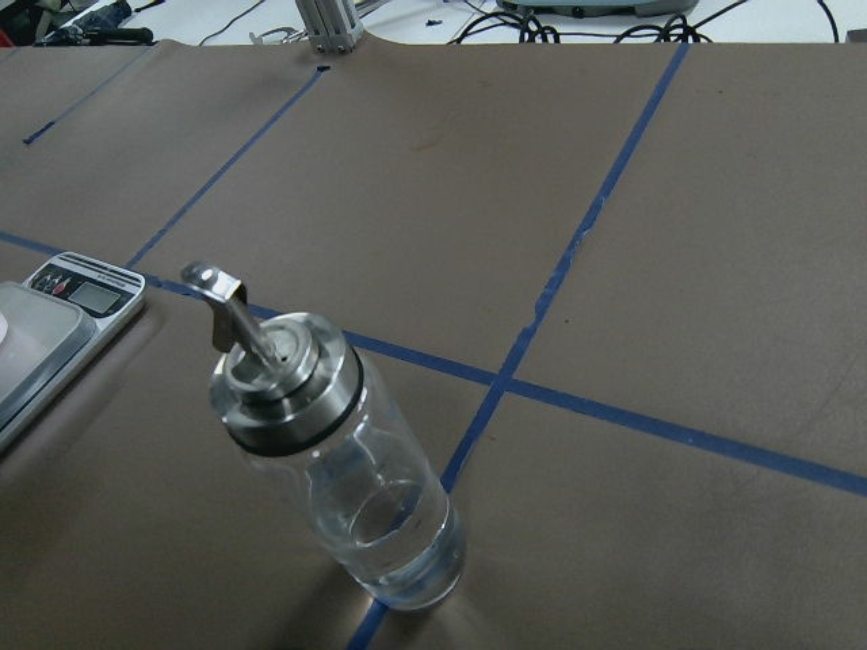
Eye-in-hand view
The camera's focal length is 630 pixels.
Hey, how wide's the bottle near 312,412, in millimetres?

55 millimetres.

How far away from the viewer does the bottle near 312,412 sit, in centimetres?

20.6 centimetres.

